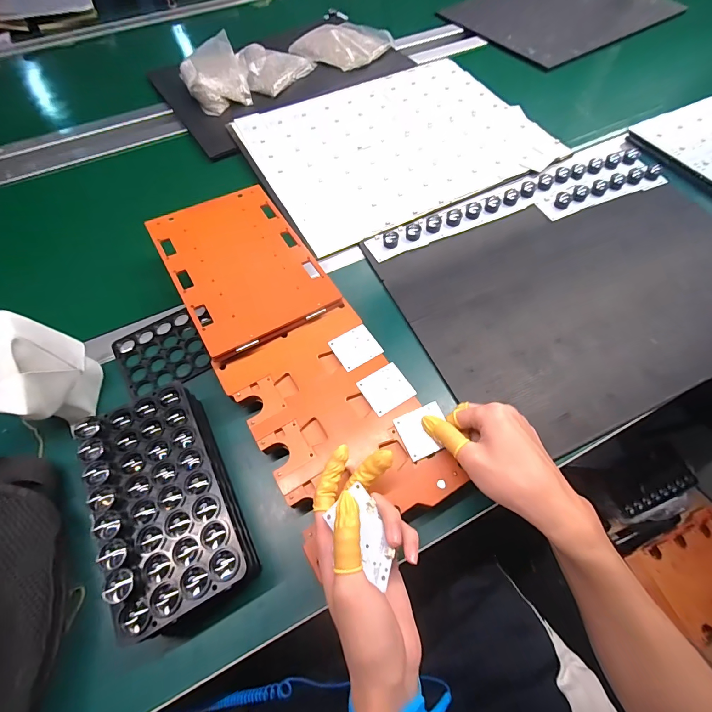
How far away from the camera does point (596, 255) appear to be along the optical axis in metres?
0.501

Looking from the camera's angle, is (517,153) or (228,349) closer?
(228,349)

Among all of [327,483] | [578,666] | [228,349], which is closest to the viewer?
[327,483]

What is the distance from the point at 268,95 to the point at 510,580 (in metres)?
0.935

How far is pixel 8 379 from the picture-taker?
31.8cm

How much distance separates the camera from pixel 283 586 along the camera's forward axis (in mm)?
328

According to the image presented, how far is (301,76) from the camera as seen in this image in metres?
0.736

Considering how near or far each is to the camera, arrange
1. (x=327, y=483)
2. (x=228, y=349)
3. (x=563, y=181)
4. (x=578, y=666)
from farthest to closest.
1. (x=563, y=181)
2. (x=578, y=666)
3. (x=228, y=349)
4. (x=327, y=483)

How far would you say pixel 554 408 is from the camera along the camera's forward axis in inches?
15.59

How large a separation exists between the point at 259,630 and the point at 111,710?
0.116 m

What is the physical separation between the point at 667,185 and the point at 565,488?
0.547m

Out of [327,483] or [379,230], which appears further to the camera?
[379,230]

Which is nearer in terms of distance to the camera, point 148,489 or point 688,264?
point 148,489

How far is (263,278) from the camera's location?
43.7cm

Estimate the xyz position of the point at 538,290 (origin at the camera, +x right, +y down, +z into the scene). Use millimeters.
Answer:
(235, -85, 467)

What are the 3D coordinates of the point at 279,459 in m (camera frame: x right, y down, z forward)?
(-0.082, 0.110, 0.388)

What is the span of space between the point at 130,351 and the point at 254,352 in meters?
0.170

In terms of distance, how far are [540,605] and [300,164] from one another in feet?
2.514

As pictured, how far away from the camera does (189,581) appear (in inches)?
11.21

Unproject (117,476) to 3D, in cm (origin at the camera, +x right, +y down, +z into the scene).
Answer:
(-20.9, 10.6, 31.9)

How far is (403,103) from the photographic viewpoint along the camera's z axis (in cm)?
68.5

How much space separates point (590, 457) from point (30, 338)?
1064 millimetres

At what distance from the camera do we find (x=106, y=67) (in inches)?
72.86
